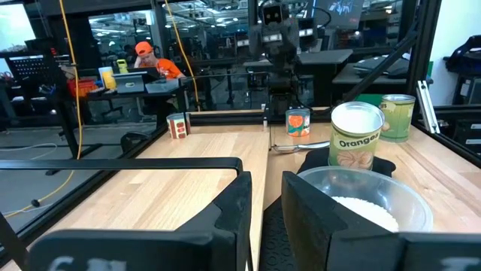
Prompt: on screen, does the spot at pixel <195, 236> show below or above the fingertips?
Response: below

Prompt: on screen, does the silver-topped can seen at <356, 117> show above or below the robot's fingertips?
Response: above

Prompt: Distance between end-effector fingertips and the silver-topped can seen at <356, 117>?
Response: 27.6 centimetres

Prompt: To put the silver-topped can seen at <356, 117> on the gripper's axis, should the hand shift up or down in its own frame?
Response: down

